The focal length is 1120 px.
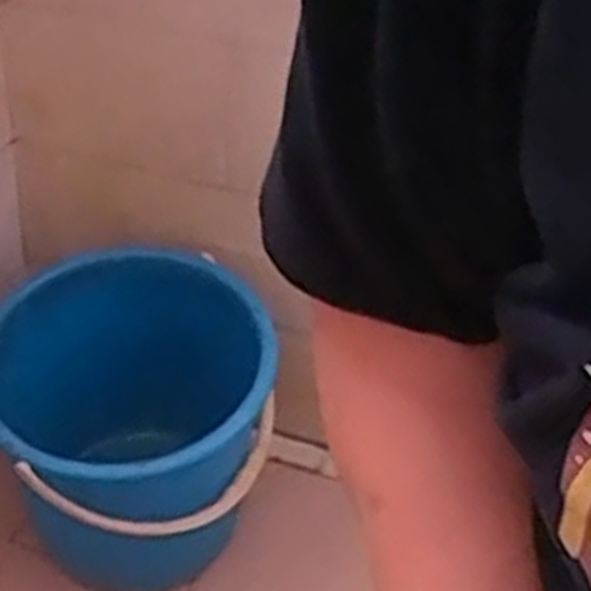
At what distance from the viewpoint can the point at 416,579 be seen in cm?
40.9

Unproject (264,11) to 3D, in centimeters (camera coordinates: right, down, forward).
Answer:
(-3.2, -29.3, 113.8)

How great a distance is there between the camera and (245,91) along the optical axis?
4.040 feet

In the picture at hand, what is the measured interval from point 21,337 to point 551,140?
3.969ft

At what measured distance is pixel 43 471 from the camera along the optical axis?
1220 millimetres

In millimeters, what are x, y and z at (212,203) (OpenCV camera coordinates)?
(-106, -118, 1418)

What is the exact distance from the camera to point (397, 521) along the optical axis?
0.41 metres

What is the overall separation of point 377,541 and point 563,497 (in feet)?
0.51

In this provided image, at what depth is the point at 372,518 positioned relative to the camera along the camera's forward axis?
1.366 ft

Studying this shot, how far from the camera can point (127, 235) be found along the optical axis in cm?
151.1

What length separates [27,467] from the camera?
1202 mm

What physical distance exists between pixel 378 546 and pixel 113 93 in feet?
3.24

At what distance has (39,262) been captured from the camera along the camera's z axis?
60.98 inches

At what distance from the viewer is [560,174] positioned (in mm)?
231

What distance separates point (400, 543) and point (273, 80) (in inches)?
33.70

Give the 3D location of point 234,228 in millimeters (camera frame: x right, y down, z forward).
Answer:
(-79, -87, 1441)
